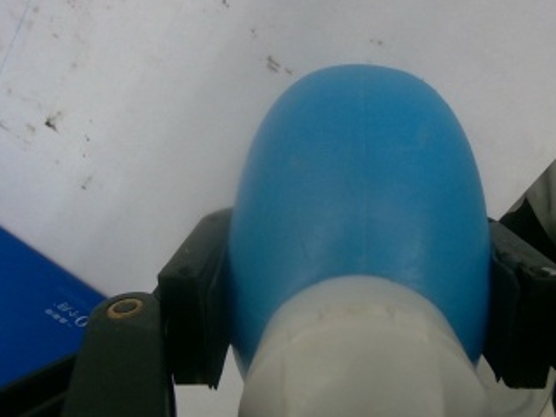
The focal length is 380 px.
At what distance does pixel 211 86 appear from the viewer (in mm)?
224

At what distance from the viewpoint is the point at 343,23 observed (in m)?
0.204

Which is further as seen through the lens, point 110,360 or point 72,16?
point 72,16

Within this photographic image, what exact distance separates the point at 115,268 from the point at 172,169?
0.272ft

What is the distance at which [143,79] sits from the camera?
9.02 inches

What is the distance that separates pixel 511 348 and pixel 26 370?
22.3 cm

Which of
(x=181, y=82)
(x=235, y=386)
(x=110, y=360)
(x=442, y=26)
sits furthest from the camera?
(x=235, y=386)

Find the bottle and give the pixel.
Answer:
[360,190]

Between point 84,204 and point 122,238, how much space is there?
0.033 metres

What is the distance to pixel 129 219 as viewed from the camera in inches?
10.01

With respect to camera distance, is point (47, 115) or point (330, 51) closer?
point (330, 51)

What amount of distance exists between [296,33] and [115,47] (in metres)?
0.106

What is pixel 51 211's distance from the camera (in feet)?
0.857

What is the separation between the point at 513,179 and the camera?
0.210 m

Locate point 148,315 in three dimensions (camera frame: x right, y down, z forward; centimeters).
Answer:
(-2.3, 1.9, 7.0)

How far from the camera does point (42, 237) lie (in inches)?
10.52

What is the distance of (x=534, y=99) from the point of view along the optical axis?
198 mm

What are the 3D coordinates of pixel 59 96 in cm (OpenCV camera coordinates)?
(-13.2, -6.8, 24.0)
